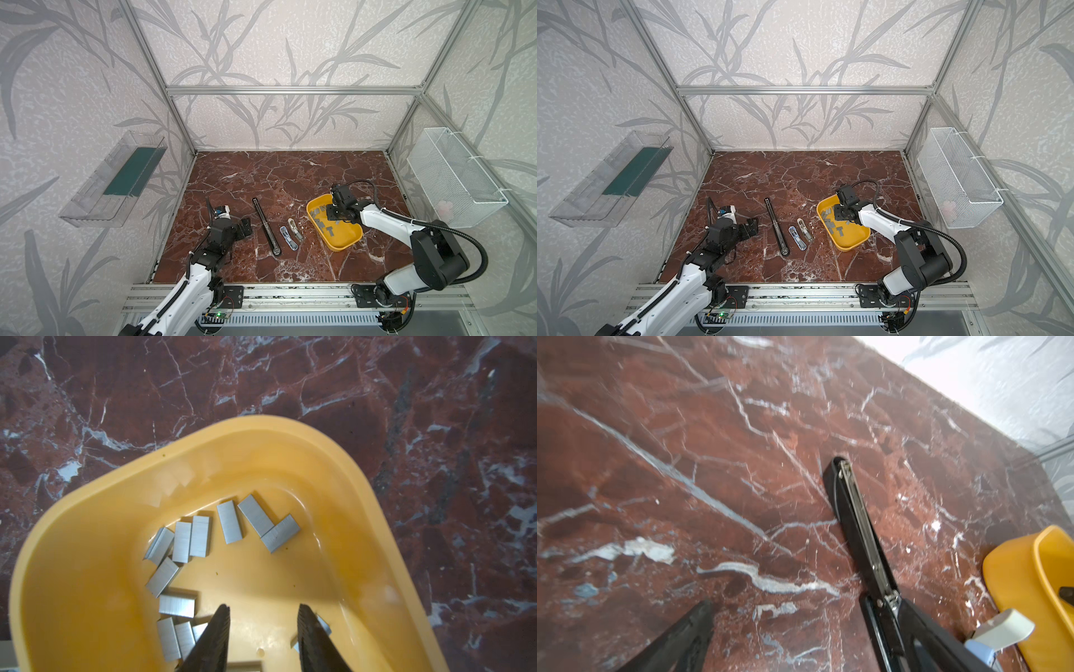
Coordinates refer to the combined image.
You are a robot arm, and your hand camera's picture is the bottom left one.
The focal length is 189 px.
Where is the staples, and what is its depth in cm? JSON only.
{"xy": [229, 521], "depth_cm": 13.4}
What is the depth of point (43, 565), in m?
0.087
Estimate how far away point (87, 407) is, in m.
0.159
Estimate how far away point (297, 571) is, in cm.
13.3
